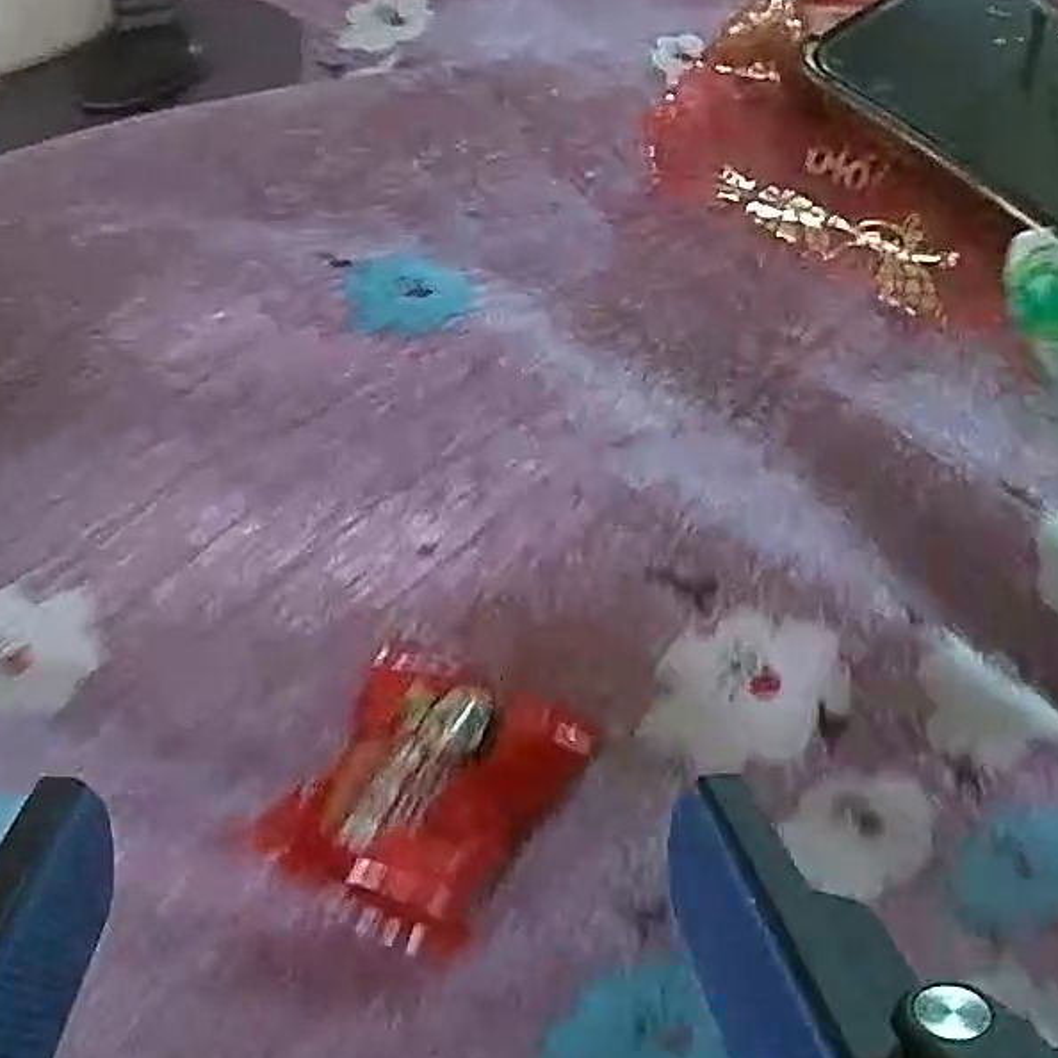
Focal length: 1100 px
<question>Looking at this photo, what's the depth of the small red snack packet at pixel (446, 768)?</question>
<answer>It's about 131 mm away.</answer>
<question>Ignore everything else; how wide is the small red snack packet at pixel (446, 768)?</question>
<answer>Close to 25 mm.</answer>
